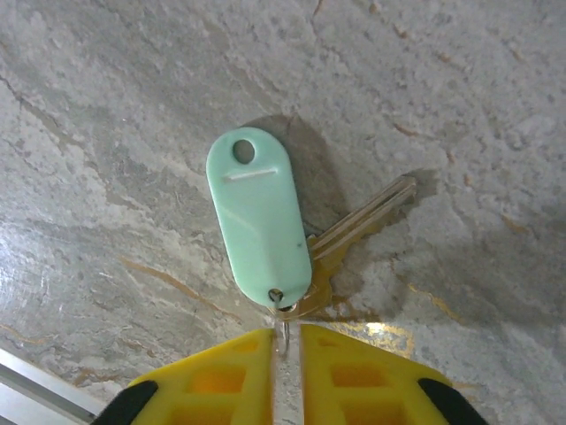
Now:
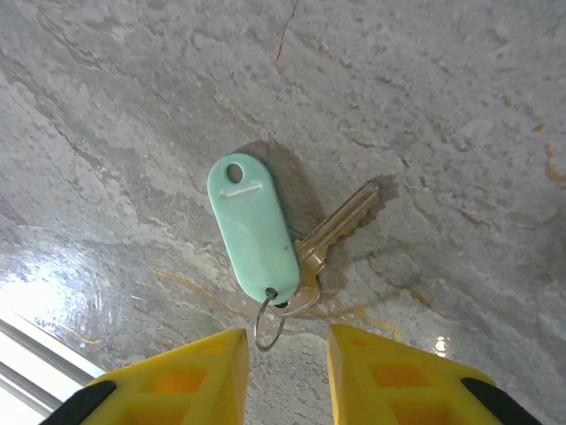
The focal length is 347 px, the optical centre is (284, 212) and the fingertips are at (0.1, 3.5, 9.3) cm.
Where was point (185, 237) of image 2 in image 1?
[169, 224]
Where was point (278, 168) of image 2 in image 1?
[298, 150]
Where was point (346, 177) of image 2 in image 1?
[379, 168]
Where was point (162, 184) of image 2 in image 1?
[144, 157]
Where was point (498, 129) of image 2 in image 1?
[559, 129]
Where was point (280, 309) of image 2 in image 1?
[283, 312]
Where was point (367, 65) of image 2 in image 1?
[425, 37]
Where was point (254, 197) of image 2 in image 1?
[265, 183]
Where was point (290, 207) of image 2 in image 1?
[307, 197]
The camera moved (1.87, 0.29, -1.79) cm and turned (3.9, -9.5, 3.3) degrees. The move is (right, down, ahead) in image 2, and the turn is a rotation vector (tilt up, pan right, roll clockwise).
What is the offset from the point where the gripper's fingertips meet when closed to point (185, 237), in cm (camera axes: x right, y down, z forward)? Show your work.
Match in image 1: (169, 224)
Lens distortion: small
With the camera's turn undone = (169, 224) rotated by (-3.9, 9.5, -3.3) degrees = (231, 252)
Disparity in x = 231 - 185 = 46 px
Pixels from centre = 231 - 284 = -53 px
Depth = (focal length * move right - pixels from centre * move ahead) / disparity = (347 * 1.87 - (-53) * (-1.79)) / 46 = (648.89 - 94.87) / 46 = 554.02 / 46 = 12.0 cm
Right of the camera = (x - centre x) * depth / focal length = (185 - 284) * 12.0 / 347 = -3.4 cm
Down from the camera = (y - centre y) * depth / focal length = (237 - 212) * 12.0 / 347 = 0.9 cm
From the fingertips = (right, down, depth) - fingertips = (-3.4, 0.9, 12.0) - (0.1, 3.5, 9.3) = (-3.5, -2.6, 2.7) cm
Between the fingers? no
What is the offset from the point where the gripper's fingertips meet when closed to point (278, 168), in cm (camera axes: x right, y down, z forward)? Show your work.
Match in image 1: (298, 150)
Lens distortion: small
With the camera's turn undone = (298, 150) rotated by (-3.9, 9.5, -3.3) degrees = (353, 171)
Disparity in x = 353 - 278 = 75 px
Pixels from centre = 353 - 284 = 69 px
Depth = (focal length * move right - pixels from centre * move ahead) / disparity = (347 * 1.87 - 69 * (-1.79)) / 75 = (648.89 - (-123.51)) / 75 = 772.4 / 75 = 10.3 cm
Right of the camera = (x - centre x) * depth / focal length = (278 - 284) * 10.3 / 347 = -0.2 cm
Down from the camera = (y - centre y) * depth / focal length = (168 - 212) * 10.3 / 347 = -1.3 cm
From the fingertips = (right, down, depth) - fingertips = (-0.2, -1.3, 10.3) - (0.1, 3.5, 9.3) = (-0.3, -4.8, 1.0) cm
Between the fingers? no
